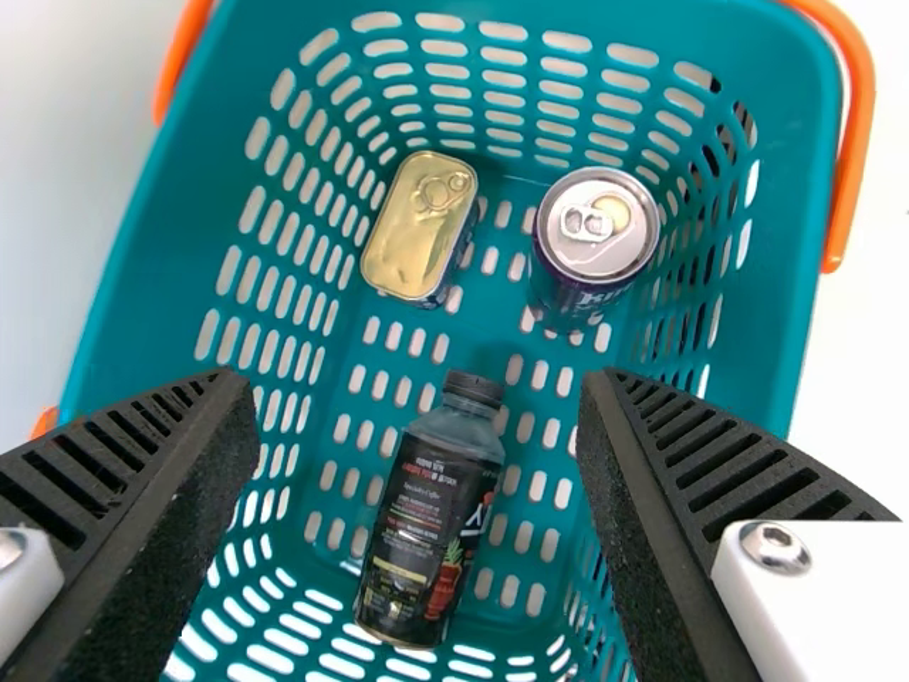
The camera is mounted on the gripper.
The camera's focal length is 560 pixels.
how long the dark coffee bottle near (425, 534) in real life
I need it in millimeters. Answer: 161mm
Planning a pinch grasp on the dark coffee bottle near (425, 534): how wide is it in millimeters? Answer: 60mm
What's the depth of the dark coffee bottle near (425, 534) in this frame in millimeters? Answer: 318mm
